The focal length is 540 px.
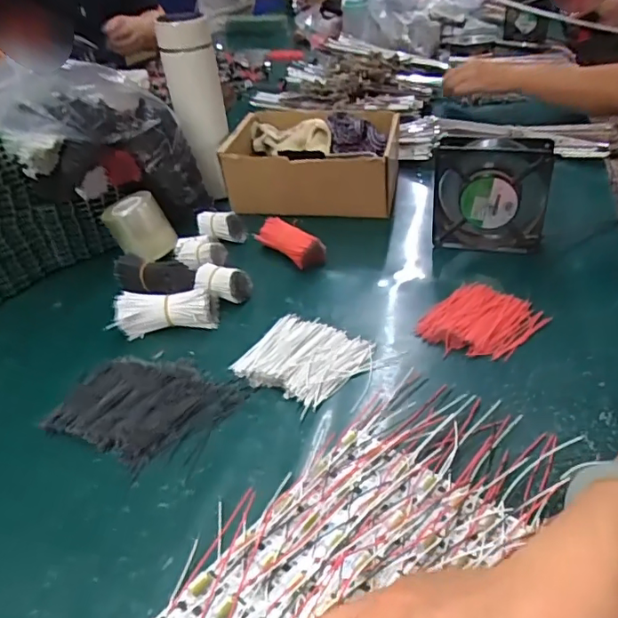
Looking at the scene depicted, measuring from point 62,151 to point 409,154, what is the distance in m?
0.462

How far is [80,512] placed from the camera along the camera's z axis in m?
0.371

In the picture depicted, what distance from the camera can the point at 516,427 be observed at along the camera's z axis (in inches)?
15.41

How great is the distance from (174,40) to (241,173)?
16.2 centimetres

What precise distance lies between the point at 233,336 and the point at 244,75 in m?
0.993

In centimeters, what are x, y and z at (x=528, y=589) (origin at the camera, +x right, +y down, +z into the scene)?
(9.5, 12.2, 22.5)

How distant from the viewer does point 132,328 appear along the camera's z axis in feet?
1.721

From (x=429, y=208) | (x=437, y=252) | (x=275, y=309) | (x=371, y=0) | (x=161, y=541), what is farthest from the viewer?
(x=371, y=0)

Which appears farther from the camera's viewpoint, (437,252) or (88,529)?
(437,252)

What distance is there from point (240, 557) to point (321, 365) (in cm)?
17.8

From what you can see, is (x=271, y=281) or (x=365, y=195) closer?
(x=271, y=281)

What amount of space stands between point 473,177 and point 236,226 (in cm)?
27.8

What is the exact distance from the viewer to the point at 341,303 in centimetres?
54.6

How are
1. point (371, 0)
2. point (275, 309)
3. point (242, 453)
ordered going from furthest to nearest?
1. point (371, 0)
2. point (275, 309)
3. point (242, 453)

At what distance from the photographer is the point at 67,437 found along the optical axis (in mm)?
425

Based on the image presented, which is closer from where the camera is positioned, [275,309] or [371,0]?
[275,309]

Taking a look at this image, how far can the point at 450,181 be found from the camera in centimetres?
57.6

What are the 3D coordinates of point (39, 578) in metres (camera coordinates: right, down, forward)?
(-0.163, 0.164, 0.336)

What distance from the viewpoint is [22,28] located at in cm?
121.1

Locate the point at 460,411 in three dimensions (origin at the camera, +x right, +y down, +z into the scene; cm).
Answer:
(11.8, 8.0, 41.2)

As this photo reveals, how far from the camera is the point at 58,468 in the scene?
0.402 m

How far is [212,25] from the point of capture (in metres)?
2.072

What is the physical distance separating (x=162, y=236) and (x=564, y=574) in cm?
53.0
